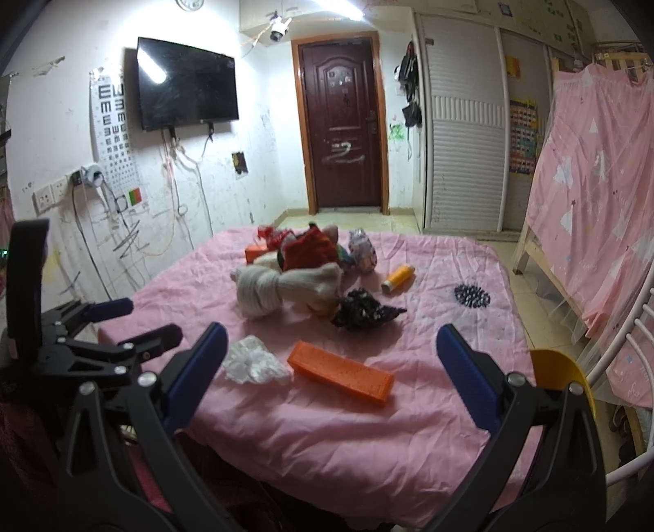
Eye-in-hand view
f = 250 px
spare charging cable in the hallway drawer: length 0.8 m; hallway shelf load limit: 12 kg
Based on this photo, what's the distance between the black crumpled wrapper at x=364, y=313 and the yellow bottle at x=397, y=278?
approx. 9 cm
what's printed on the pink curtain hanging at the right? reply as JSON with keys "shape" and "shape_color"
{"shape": "triangle", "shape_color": "white"}
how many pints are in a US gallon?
There are 8 US pints in a US gallon.
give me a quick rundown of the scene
It's a bedroom with a pink-covered bed in the middle, holding a pile of cloth items, crumpled plastic and a few orange and yellow objects. Behind it are a dark reddish-brown door, a wall-mounted TV and white louvered closet doors. Black gripper arms with blue pads reach in from the lower left and lower right.
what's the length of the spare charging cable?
0.8 m
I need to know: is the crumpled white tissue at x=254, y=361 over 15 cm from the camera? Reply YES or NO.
YES
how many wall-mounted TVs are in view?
There is one TV on the wall.
